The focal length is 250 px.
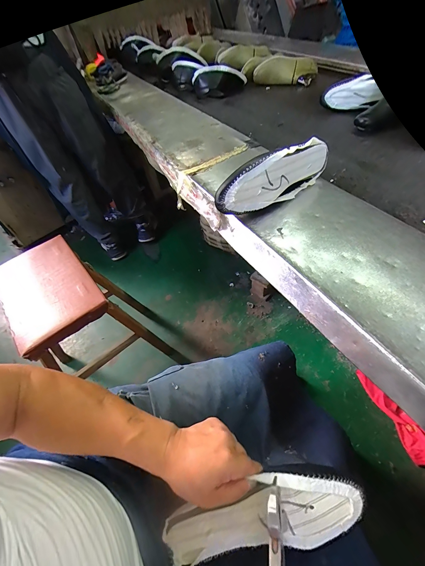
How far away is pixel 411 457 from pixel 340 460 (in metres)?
0.518

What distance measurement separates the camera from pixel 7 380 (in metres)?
0.293

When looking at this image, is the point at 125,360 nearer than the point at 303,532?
No

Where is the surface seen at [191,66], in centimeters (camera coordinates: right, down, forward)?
(-9.0, -93.2, 108.7)

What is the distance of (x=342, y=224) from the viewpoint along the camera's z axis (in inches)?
17.84

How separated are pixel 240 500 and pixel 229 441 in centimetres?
7.8

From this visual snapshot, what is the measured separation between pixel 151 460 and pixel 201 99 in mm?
1331

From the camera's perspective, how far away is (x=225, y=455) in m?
0.291

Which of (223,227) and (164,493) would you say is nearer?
(164,493)

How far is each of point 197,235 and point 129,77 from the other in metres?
0.929

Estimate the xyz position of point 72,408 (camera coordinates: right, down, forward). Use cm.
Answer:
(-16.9, 15.2, 30.6)

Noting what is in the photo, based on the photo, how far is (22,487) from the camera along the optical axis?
266mm

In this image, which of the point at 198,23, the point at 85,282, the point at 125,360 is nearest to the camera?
the point at 85,282

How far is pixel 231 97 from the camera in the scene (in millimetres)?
1120

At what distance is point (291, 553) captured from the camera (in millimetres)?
306

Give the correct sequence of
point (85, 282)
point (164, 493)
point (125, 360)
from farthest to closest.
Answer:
point (125, 360)
point (85, 282)
point (164, 493)

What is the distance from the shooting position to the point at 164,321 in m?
1.201

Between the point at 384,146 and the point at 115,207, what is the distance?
5.633 feet

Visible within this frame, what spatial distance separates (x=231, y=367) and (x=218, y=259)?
3.093ft

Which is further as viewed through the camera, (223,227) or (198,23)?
(198,23)

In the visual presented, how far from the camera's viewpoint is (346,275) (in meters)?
0.389

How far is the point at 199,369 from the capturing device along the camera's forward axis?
48.5cm

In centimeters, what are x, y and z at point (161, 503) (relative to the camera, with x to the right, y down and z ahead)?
(-7.4, 32.1, 36.8)
